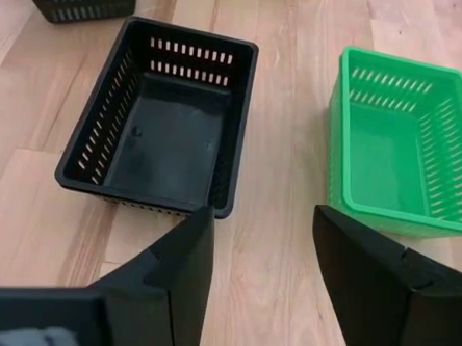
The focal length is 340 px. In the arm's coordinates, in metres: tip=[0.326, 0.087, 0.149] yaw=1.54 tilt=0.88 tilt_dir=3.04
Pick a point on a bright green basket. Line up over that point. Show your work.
Bright green basket: at (410, 178)
Going straight down, the gripper lands at: (228, 293)
Gap right in the picture ≈ 0.163 m
Gap up in the picture ≈ 0.099 m
Picture right, in the arm's axes = (cos(yaw), sin(yaw)) = (cos(1.54), sin(1.54)) = (0.031, 1.000)
Picture up, in the arm's axes = (-sin(yaw), cos(yaw)) = (-1.000, 0.031)
Move = gap right × picture right + gap up × picture up = 0.163 × (0.031, 1.000) + 0.099 × (-1.000, 0.031) = (-0.094, 0.166) m
New position = tip + move = (0.326, 0.087) + (-0.094, 0.166) = (0.232, 0.253) m
Distance to move = √((-0.094)² + 0.166²) = 0.191 m
Lined up already (within 0.02 m)? 0.191 ≥ 0.02, so no
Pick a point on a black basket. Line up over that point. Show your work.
Black basket: at (151, 157)
Going straight down, the gripper lands at: (228, 293)
Gap right in the picture ≈ -0.065 m
Gap up in the picture ≈ 0.103 m
Picture right, in the arm's axes = (cos(yaw), sin(yaw)) = (cos(1.54), sin(1.54)) = (0.031, 1.000)
Picture up, in the arm's axes = (-sin(yaw), cos(yaw)) = (-1.000, 0.031)
Move = gap right × picture right + gap up × picture up = -0.065 × (0.031, 1.000) + 0.103 × (-1.000, 0.031) = (-0.105, -0.062) m
New position = tip + move = (0.326, 0.087) + (-0.105, -0.062) = (0.221, 0.025) m
Distance to move = √((-0.105)² + (-0.062)²) = 0.122 m
Lined up already (within 0.02 m)? 0.122 ≥ 0.02, so no
